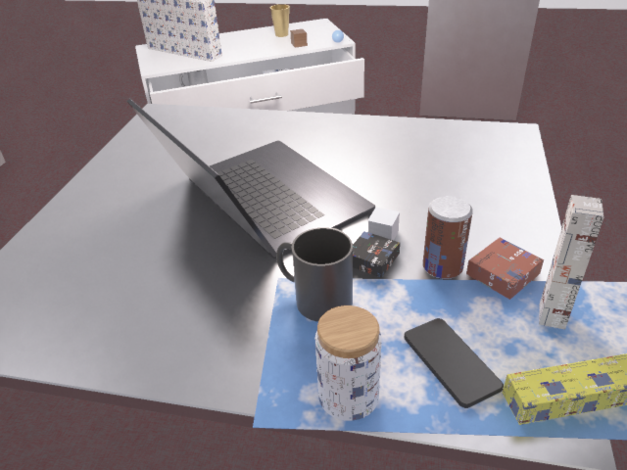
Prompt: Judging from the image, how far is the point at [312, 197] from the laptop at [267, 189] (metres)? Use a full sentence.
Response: The point at [312, 197] and the laptop at [267, 189] are 0.094m apart.

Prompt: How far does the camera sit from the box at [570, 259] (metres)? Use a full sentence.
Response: Measured from the camera, the box at [570, 259] is 0.730m away.

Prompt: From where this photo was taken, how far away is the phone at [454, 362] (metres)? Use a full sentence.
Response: The phone at [454, 362] appears at a camera distance of 0.755m.

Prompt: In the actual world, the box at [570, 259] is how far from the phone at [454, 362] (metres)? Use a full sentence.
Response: A string stretched from the box at [570, 259] to the phone at [454, 362] would measure 0.204m.

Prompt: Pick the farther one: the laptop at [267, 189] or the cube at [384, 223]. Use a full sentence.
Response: Comparing the cube at [384, 223] and the laptop at [267, 189], the more distant object is the laptop.

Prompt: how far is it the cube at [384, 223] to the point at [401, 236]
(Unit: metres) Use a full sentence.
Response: In the real scene, the cube at [384, 223] and the point at [401, 236] are separated by 0.057m, point to point.

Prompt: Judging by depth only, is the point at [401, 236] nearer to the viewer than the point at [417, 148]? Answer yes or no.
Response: Yes

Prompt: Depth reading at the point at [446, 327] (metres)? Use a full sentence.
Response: The depth of the point at [446, 327] is 0.806m.

